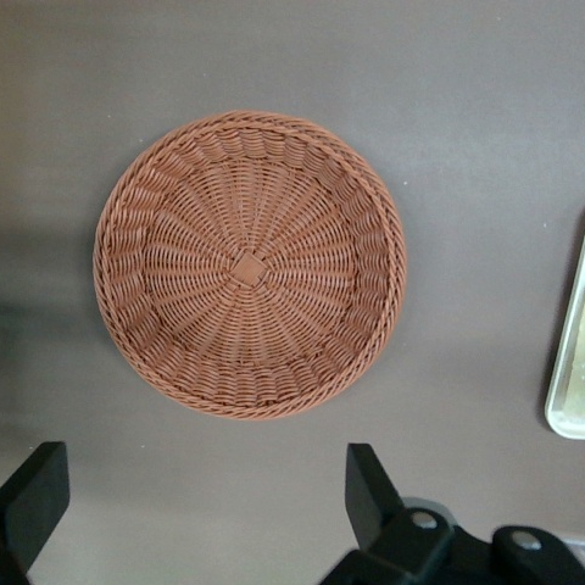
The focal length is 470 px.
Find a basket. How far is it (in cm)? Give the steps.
Pixel: (249, 250)
Edges: (94, 265), (405, 265)
Size in the image = 405 - 94 = 311 px
Actual size ~ 29.2 cm
Depth = focal length * actual size / size in the image = 470 * 29.2 / 311 = 44.1 cm
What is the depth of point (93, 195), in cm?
48.7
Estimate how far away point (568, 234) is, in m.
0.47
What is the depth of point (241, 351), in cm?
50.6
